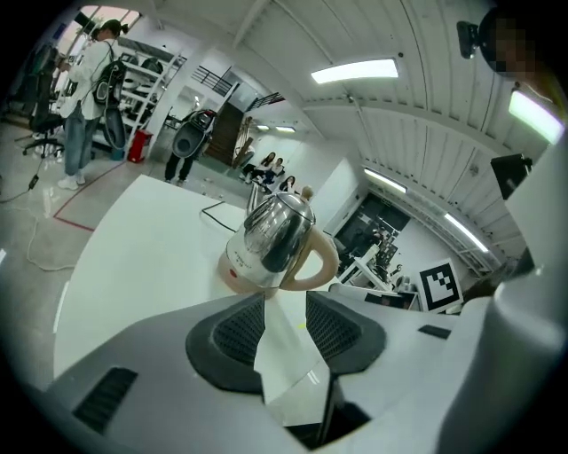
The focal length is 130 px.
Q: Distance from camera: which is greater, pixel 347,191 or pixel 289,178?
A: pixel 347,191
Q: Distance, pixel 402,201 to pixel 291,133? No need to be exact.
A: 4.8 metres
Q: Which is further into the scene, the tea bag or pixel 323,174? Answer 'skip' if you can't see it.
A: skip
